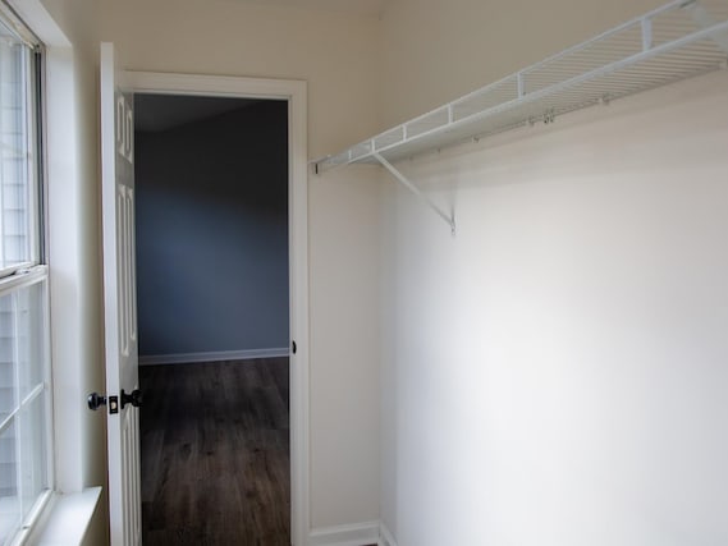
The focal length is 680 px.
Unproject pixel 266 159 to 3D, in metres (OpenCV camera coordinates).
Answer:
(-1.06, -1.24, 7.45)

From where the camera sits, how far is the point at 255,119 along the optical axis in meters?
7.38

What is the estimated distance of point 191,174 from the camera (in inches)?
286

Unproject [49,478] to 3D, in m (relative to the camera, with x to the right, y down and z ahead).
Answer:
(-1.01, 0.66, 2.22)

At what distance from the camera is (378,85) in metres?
3.14

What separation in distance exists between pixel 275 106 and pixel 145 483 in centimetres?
441

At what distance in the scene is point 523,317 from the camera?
5.82 ft

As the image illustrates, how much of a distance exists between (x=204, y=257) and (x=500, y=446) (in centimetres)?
585

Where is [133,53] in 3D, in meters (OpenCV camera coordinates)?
(-0.96, -0.92, 2.86)

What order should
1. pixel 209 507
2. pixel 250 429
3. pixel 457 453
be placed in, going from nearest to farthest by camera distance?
1. pixel 457 453
2. pixel 209 507
3. pixel 250 429

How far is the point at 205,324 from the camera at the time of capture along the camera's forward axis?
7410 mm

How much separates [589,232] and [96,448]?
205 cm

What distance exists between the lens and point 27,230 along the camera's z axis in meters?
2.09

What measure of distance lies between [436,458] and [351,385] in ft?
2.71

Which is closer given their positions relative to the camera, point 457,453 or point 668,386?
point 668,386

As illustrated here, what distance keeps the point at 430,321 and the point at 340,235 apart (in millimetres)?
820

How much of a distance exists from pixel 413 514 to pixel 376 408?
0.60 metres

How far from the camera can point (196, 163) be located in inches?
286

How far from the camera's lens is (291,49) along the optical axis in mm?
3045

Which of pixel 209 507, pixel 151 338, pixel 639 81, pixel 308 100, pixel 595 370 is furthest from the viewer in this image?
pixel 151 338

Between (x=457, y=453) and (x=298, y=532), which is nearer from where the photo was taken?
(x=457, y=453)

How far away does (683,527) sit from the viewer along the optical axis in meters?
1.19

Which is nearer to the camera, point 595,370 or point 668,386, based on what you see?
point 668,386
